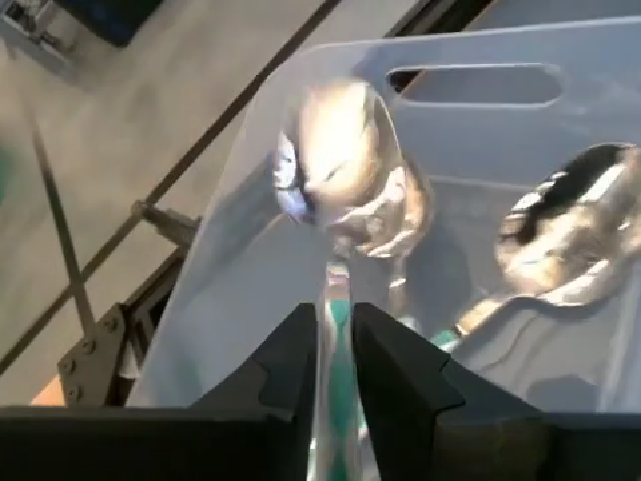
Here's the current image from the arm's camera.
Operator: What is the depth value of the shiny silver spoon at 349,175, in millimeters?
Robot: In camera coordinates, the shiny silver spoon at 349,175 has a depth of 117 millimeters.
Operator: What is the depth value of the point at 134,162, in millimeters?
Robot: In camera coordinates, the point at 134,162 has a depth of 1761 millimeters.
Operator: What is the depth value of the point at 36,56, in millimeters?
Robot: In camera coordinates, the point at 36,56 has a depth of 2200 millimeters.
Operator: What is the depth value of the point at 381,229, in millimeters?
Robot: In camera coordinates, the point at 381,229 has a depth of 132 millimeters.
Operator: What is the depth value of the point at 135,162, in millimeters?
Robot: In camera coordinates, the point at 135,162 has a depth of 1756 millimeters.
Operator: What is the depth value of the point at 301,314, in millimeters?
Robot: In camera coordinates, the point at 301,314 has a depth of 96 millimeters.
